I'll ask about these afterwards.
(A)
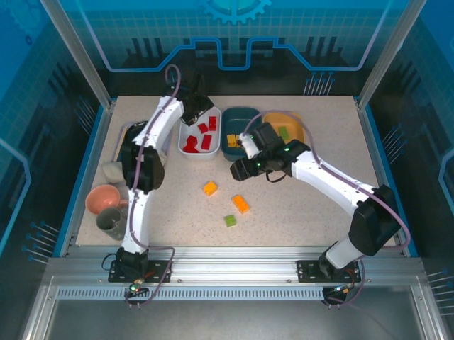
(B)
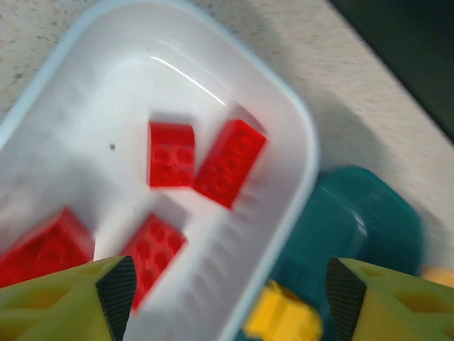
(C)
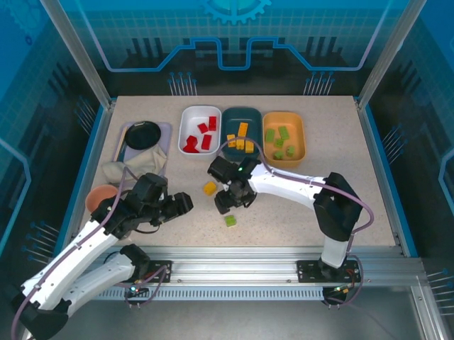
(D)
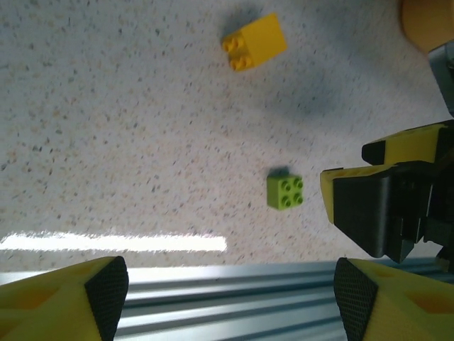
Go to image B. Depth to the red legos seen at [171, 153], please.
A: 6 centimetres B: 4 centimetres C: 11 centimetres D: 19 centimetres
D
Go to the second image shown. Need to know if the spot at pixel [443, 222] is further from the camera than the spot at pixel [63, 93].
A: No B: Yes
B
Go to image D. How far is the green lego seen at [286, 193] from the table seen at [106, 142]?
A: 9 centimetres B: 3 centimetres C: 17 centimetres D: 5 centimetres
C
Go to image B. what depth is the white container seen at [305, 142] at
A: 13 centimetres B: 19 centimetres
B
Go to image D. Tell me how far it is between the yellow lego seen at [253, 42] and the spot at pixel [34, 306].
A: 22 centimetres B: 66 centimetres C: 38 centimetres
A
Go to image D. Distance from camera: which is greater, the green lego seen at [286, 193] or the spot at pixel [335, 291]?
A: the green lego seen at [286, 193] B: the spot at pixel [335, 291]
A
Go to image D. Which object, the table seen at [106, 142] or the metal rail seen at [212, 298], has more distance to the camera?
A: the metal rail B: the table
A
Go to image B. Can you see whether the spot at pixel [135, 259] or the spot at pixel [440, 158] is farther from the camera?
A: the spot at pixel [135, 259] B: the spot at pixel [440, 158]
B
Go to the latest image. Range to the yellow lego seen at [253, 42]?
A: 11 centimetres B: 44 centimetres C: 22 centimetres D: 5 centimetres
C
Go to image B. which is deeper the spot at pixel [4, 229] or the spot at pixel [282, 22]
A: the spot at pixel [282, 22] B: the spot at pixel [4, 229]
A
